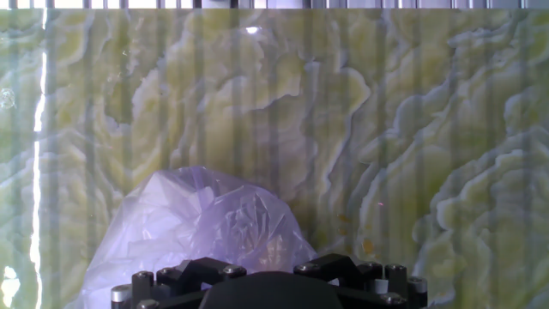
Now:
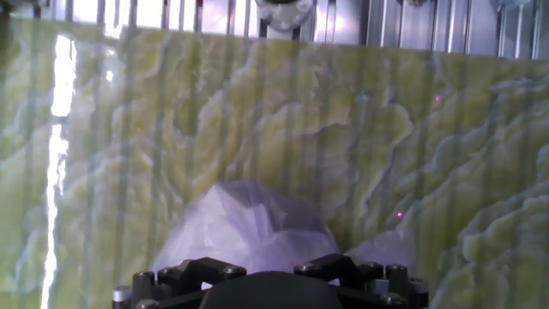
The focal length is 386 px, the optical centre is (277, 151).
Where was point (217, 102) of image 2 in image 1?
[152, 83]
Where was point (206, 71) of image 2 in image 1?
[137, 50]
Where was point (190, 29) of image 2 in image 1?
[116, 6]
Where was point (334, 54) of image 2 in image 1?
[277, 20]
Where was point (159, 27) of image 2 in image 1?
[80, 6]
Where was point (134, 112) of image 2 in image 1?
[59, 102]
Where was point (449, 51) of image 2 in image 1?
[400, 7]
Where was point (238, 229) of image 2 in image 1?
[182, 216]
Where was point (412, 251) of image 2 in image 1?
[383, 226]
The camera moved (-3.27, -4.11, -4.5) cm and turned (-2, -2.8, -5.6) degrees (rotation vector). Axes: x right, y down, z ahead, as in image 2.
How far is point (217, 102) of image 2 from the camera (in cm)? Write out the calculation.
Match in image 1: (152, 83)
Lens distortion: small
With the camera's turn undone = (152, 83) rotated by (2, 2.8, 5.6) degrees = (179, 59)
Parallax in y = 59 - 102 = -43 px
Pixels from centre = 59 - 151 = -92 px
Depth = (focal length × move down - pixels from centre × move ahead) / parallax = (386 × (-4.11) - (-92) × (-4.5)) / (-43) = (-1586.46 - 414) / (-43) = -2000.46 / (-43) = 46.5 cm
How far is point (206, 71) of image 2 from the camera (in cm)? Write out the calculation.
Match in image 1: (137, 50)
Lens distortion: small
With the camera's turn undone = (137, 50) rotated by (2, 2.8, 5.6) degrees = (168, 25)
Parallax in y = 25 - 71 = -46 px
Pixels from centre = 25 - 151 = -126 px
Depth = (focal length × move down - pixels from centre × move ahead) / parallax = (386 × (-4.11) - (-126) × (-4.5)) / (-46) = (-1586.46 - 567) / (-46) = -2153.46 / (-46) = 46.8 cm
